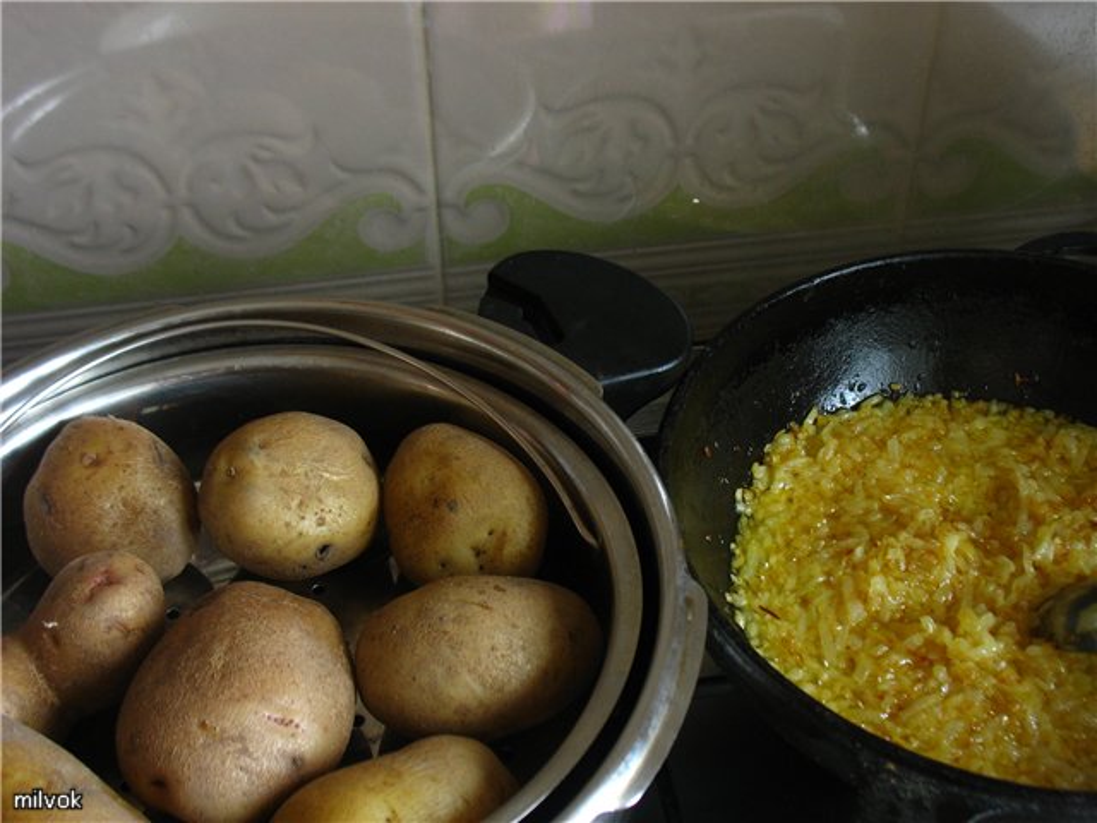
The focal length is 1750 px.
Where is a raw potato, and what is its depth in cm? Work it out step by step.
Pixel: (477, 655)
Opposite edges: (355, 672), (600, 638)
Span in the image = √((600 − 355)² + (672 − 638)²) = 247 px
True span ≈ 8.6 cm
Depth = focal length × true span / span in the image = 1750 × 8.6 / 247 = 60.9 cm
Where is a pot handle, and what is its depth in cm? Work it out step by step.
Pixel: (593, 321)
Opposite edges: (494, 266), (684, 371)
Span in the image = √((684 − 494)² + (371 − 266)²) = 217 px
True span ≈ 8.7 cm
Depth = focal length × true span / span in the image = 1750 × 8.7 / 217 = 70.2 cm
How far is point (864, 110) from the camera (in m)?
0.79
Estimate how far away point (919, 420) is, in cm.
78.8
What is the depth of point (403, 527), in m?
0.66
